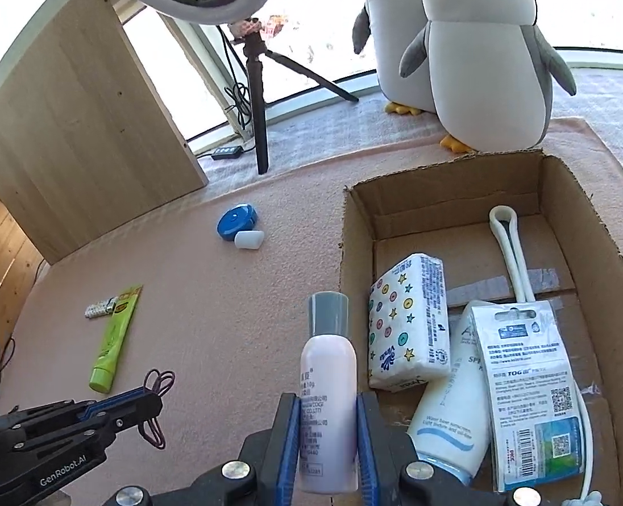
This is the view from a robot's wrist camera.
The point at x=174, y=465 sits 10 inches from the camera.
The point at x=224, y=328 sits 13 inches from the camera.
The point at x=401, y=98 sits 17 inches from the camera.
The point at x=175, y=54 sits 19 inches from the camera.
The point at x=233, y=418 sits 10 inches from the camera.
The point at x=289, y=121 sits 22 inches from the camera.
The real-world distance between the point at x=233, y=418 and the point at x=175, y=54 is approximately 22 inches.
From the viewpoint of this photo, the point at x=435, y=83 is 12 inches away.
